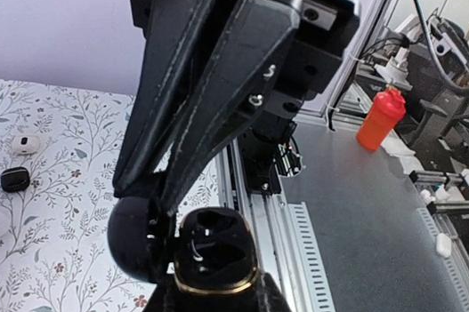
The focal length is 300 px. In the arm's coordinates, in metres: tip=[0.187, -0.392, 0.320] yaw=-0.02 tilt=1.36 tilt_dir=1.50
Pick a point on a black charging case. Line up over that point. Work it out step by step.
Black charging case: pixel (216, 251)
Spot straight below the gripper: (216, 285)
Gap right in the picture ≈ -0.004 m
Gap up in the picture ≈ 0.003 m
Picture right, in the arm's axes = (cos(yaw), sin(yaw)) = (cos(-0.02), sin(-0.02)) = (1.000, -0.020)
Picture up, in the arm's axes = (-sin(yaw), cos(yaw)) = (0.020, 1.000)
Move = gap right × picture right + gap up × picture up = -0.004 × (1.000, -0.020) + 0.003 × (0.020, 1.000) = (-0.004, 0.003) m
Target = tip + move = (0.187, -0.392) + (-0.004, 0.003) = (0.183, -0.389) m
Length of the move = √((-0.004)² + 0.003²) = 0.005 m
Lined up to begin with (within 0.02 m)? 0.005 < 0.02, so yes
